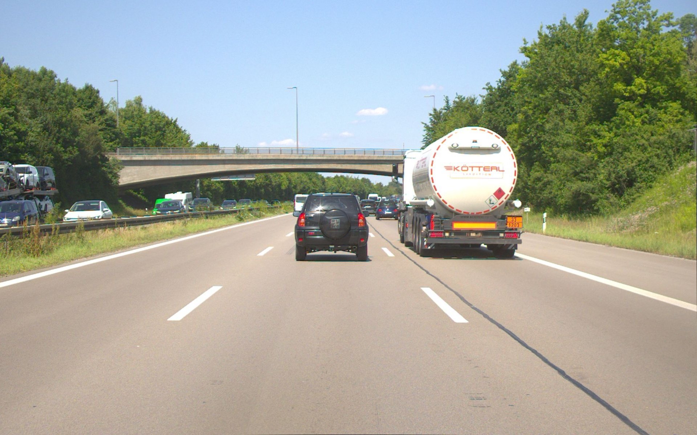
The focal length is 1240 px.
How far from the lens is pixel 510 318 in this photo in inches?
634

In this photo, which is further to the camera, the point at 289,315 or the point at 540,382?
the point at 289,315

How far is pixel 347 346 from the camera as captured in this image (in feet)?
41.7

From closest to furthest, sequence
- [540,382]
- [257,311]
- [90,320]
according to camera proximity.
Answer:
[540,382], [90,320], [257,311]

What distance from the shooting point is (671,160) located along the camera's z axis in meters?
63.6

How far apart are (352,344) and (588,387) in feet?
11.0

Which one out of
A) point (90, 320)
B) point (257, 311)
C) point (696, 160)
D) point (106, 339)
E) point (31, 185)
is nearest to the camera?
point (106, 339)

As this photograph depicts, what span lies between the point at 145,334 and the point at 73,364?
2599mm

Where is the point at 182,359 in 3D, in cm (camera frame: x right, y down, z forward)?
(-152, 136, 1156)

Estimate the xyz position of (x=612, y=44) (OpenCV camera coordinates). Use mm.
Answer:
(15569, -9815, 72653)

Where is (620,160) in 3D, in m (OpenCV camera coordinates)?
(14.51, -2.76, 65.64)

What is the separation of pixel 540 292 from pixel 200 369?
1064 cm

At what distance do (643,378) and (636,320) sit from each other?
5.27 m

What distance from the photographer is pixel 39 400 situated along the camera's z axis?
9.19 m

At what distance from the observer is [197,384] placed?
1005 centimetres

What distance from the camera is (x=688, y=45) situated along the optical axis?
65.5 metres

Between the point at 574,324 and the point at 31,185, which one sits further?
the point at 31,185

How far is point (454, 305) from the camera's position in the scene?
17.8 meters

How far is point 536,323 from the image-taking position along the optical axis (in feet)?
50.7

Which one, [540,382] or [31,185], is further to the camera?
[31,185]

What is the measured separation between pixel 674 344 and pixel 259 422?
21.0ft

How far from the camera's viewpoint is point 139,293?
62.8 feet

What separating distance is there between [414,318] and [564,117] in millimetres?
65497
